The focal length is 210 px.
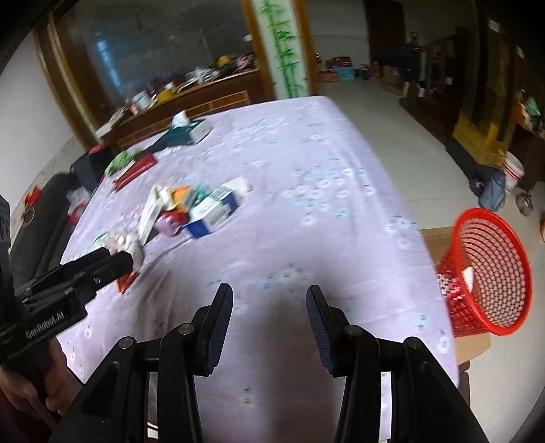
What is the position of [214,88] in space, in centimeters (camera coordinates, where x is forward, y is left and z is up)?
(88.9, 29.0, 78.5)

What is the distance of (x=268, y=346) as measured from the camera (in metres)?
0.210

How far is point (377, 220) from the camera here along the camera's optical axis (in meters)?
0.273

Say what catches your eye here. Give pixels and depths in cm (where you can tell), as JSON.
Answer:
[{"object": "tissue box", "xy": [187, 133], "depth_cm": 52.6}, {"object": "mesh basket", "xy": [491, 269]}, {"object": "pale lilac tablecloth", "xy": [307, 239], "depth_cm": 28.6}]

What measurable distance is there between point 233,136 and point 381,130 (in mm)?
1938

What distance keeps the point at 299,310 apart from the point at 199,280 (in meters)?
0.146

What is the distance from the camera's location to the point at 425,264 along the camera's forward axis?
216 millimetres

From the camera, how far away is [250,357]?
0.205m

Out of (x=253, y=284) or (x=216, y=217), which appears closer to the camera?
(x=253, y=284)

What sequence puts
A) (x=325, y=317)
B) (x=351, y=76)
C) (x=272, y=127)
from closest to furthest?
(x=325, y=317)
(x=272, y=127)
(x=351, y=76)

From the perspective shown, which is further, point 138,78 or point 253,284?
point 138,78

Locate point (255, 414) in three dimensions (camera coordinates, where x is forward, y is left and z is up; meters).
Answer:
(0.160, 0.014, -0.190)

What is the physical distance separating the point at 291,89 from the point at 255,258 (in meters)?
1.213

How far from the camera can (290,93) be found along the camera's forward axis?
108.0 cm

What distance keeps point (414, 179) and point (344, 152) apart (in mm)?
1355

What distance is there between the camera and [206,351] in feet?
0.225

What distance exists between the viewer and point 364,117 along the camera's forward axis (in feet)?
6.464

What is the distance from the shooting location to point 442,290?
20.1 cm
